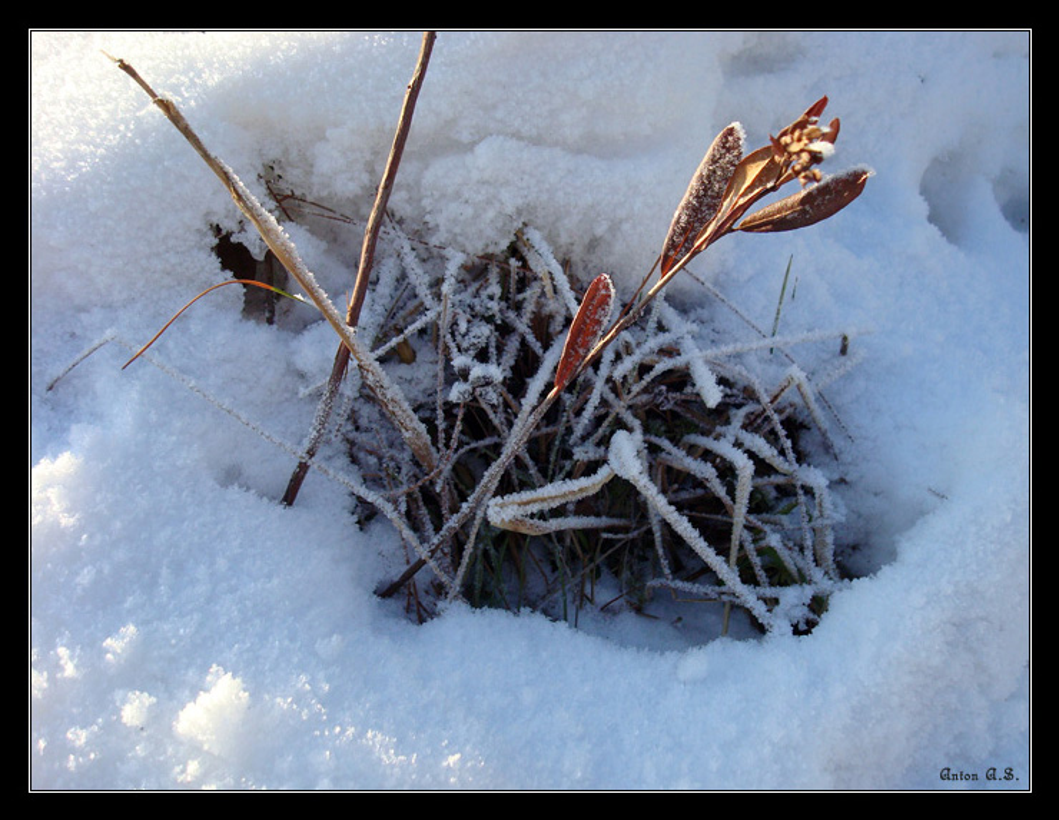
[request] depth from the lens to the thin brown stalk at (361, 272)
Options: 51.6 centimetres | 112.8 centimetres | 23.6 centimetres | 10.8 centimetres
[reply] 23.6 centimetres
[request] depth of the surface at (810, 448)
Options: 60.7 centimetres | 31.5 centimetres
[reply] 31.5 centimetres
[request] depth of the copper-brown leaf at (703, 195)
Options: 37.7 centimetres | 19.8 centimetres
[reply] 19.8 centimetres
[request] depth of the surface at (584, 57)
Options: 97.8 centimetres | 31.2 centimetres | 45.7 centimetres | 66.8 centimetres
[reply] 31.2 centimetres
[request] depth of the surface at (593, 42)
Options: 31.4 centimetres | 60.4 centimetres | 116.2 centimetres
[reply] 31.4 centimetres
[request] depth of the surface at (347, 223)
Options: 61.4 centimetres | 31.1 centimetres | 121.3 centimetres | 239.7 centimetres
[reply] 31.1 centimetres
